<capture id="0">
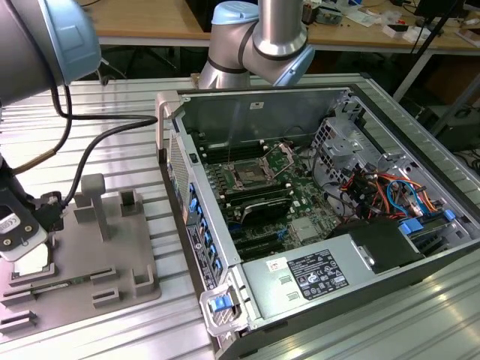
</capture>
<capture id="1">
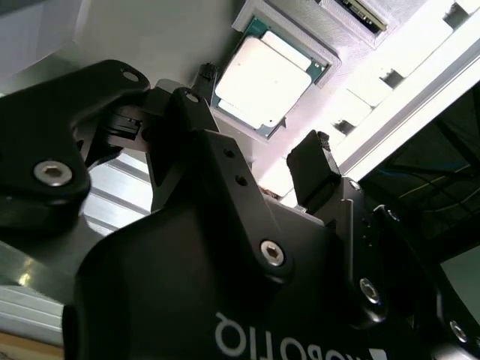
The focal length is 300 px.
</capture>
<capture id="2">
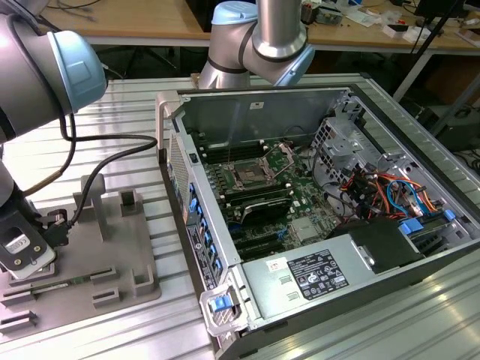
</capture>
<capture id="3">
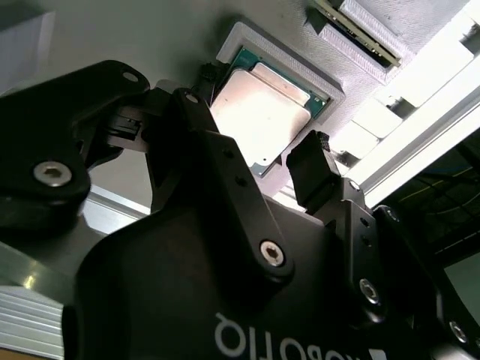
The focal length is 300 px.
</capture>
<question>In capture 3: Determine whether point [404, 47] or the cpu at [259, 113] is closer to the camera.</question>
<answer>point [404, 47]</answer>
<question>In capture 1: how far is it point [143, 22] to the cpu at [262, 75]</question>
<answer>around 0.07 m</answer>
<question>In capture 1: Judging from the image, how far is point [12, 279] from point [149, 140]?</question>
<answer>around 0.06 m</answer>
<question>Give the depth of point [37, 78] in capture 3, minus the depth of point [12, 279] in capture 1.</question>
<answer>0.08 m</answer>
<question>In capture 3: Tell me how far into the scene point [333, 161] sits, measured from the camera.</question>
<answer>around 0.14 m</answer>
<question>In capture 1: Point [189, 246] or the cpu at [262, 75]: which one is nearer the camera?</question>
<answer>point [189, 246]</answer>
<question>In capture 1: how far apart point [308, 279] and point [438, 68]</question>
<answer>around 0.16 m</answer>
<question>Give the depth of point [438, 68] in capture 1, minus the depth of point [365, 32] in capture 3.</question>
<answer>0.07 m</answer>
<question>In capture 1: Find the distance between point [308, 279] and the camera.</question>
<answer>around 0.08 m</answer>
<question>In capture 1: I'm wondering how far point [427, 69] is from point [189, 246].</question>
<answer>around 0.18 m</answer>
